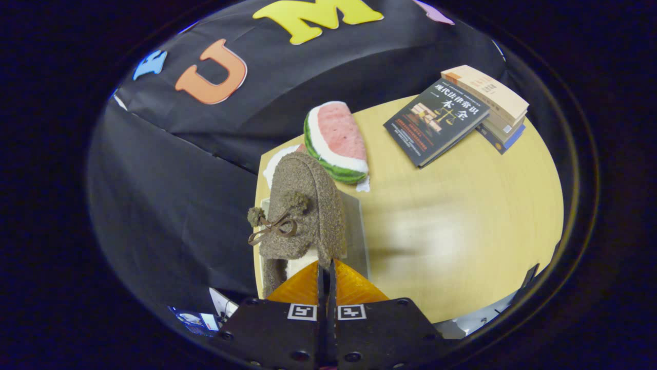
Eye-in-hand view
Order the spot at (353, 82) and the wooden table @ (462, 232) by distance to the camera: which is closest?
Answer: The wooden table @ (462, 232) is in front.
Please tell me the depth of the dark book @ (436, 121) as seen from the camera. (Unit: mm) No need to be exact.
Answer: Its depth is about 318 millimeters.
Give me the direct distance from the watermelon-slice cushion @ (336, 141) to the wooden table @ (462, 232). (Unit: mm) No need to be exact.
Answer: It comes to 397 millimeters.
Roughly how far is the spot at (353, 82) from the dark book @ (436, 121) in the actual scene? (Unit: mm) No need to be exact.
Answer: Around 371 millimeters.
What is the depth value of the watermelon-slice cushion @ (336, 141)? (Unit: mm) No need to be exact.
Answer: Close to 391 millimeters.
